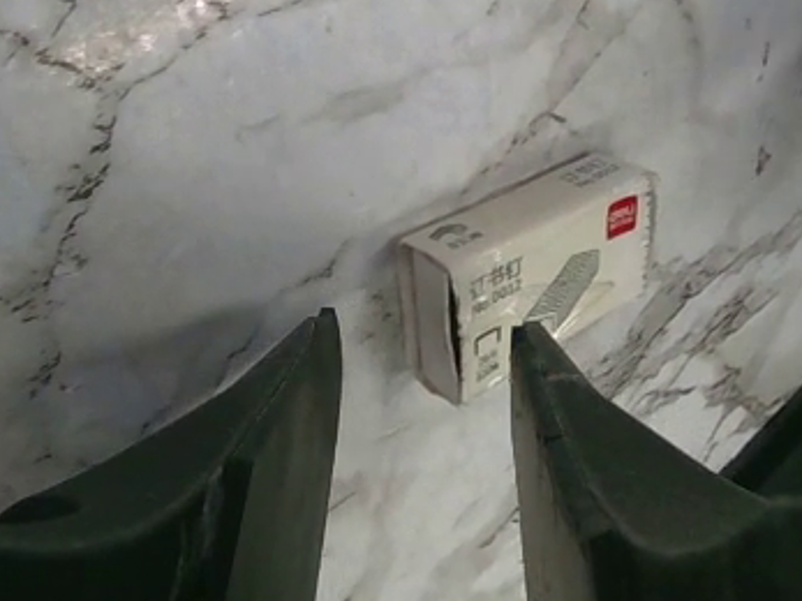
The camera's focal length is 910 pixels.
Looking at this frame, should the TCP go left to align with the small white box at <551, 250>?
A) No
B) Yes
A) No
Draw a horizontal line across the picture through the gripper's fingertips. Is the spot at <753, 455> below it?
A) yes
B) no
A) yes
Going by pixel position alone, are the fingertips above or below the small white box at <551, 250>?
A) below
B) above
A) below
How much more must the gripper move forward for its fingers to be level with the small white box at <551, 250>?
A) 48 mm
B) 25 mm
B) 25 mm
